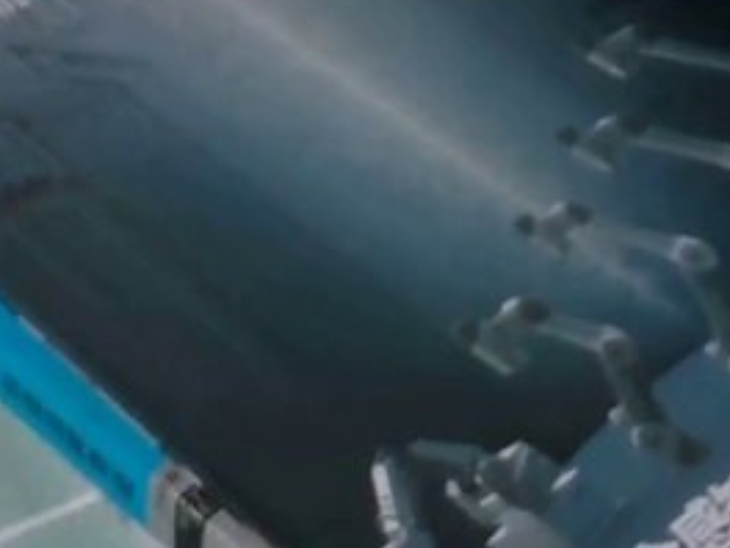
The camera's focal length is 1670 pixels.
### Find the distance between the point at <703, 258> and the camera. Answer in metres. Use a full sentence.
The point at <703, 258> is at a depth of 0.414 m.

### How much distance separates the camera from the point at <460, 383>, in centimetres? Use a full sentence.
The estimated depth of the point at <460, 383> from the camera is 37.8 cm.

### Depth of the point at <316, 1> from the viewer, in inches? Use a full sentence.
The point at <316, 1> has a depth from the camera of 19.2 in.

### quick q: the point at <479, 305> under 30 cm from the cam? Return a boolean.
False

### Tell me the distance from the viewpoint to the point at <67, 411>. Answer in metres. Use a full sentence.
Seen from the camera, the point at <67, 411> lies at a depth of 0.401 m.

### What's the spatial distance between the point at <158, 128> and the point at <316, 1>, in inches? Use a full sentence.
The point at <316, 1> lies at a distance from the point at <158, 128> of about 2.9 in.

